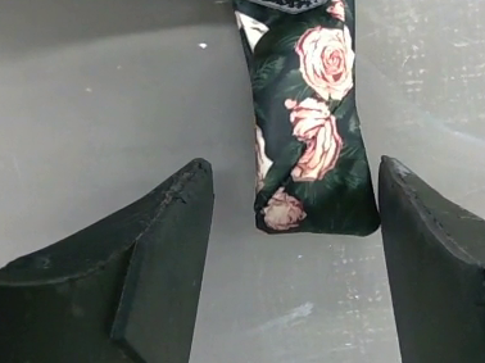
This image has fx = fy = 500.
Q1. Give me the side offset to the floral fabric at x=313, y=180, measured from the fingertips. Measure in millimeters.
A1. right: 5

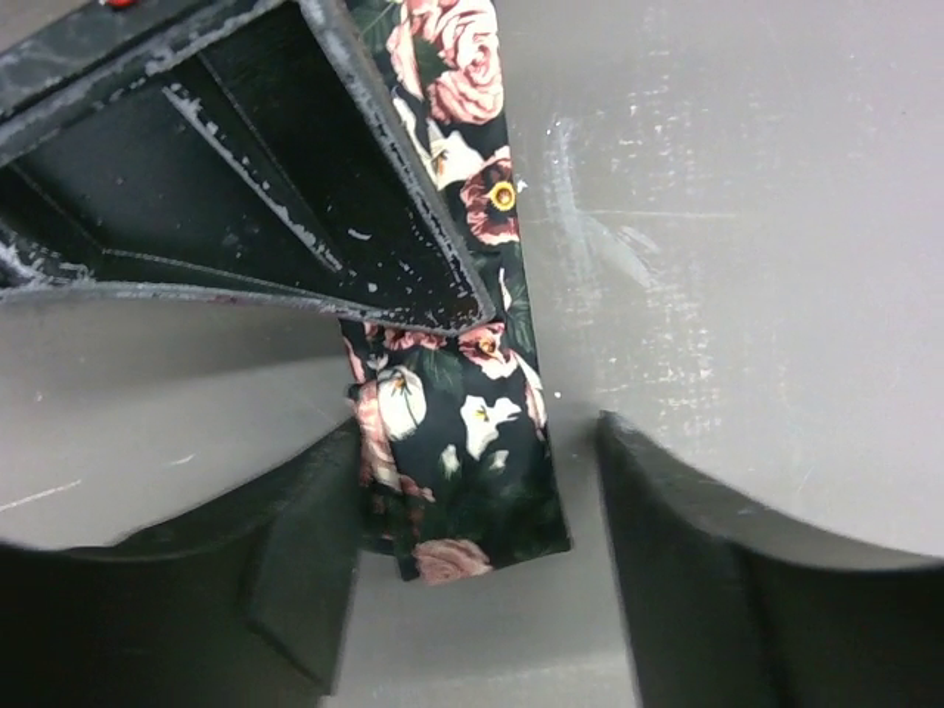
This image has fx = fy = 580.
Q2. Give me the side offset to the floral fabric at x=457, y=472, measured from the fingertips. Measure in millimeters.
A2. left: 6

